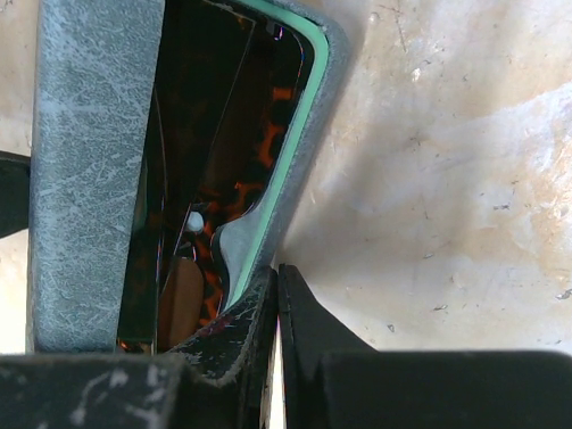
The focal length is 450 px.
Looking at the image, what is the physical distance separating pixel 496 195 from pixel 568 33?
4.0 cm

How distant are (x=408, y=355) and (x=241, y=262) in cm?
11.5

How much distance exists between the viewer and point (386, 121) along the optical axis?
0.121 meters

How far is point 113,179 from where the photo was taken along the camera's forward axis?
0.089 metres

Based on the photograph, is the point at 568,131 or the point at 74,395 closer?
the point at 74,395

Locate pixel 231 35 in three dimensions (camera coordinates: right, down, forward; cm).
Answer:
(-1.5, -5.0, 12.5)

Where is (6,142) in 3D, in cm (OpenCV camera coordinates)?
(-11.8, -3.0, 18.7)

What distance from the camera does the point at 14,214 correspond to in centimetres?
14.7

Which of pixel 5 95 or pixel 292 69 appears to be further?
pixel 5 95

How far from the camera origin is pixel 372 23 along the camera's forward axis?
0.371ft

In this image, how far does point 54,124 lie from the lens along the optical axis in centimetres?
8.2

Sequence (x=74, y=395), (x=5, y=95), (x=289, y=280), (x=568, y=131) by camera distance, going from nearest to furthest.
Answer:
1. (x=74, y=395)
2. (x=568, y=131)
3. (x=289, y=280)
4. (x=5, y=95)

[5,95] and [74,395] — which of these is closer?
[74,395]

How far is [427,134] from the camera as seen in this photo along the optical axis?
11.8 cm

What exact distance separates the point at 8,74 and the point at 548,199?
0.192 metres

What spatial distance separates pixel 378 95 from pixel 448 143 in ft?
0.074

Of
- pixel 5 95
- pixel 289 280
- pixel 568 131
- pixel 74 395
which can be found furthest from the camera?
pixel 5 95

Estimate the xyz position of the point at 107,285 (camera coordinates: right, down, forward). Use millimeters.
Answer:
(-39, 15, 97)

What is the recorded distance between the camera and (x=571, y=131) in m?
0.104

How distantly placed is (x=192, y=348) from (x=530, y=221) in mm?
90

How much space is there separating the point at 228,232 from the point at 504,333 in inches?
3.51

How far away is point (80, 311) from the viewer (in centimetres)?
9.7

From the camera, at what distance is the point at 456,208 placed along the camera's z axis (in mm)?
121
